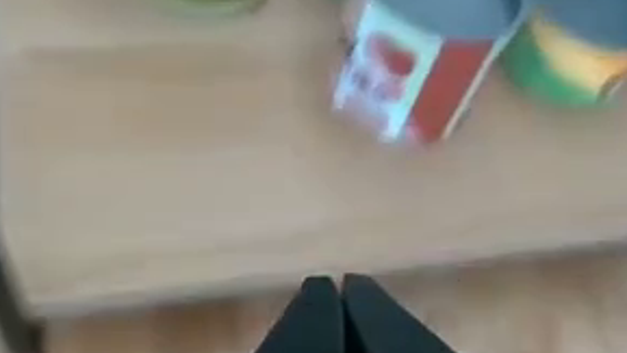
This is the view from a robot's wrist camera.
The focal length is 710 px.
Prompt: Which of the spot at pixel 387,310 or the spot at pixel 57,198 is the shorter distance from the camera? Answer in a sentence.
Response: Between the spot at pixel 387,310 and the spot at pixel 57,198, the one more in the foreground is the spot at pixel 387,310.

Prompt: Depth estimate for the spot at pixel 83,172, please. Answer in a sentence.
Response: Looking through the camera, the spot at pixel 83,172 is about 24.7 cm away.

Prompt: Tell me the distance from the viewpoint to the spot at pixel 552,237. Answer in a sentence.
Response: Along the camera's viewing axis, the spot at pixel 552,237 is 26.9 cm out.

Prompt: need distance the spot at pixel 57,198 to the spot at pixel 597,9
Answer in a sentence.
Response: Measured point to point, the spot at pixel 57,198 and the spot at pixel 597,9 are 23.2 cm apart.

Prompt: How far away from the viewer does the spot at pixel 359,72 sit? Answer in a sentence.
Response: The estimated depth of the spot at pixel 359,72 from the camera is 26.4 cm.

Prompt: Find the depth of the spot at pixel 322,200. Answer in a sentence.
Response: From the viewpoint of this photo, the spot at pixel 322,200 is 25.8 cm away.

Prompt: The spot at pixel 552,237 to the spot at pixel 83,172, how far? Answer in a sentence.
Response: The segment joining the spot at pixel 552,237 and the spot at pixel 83,172 has a length of 17.4 cm.

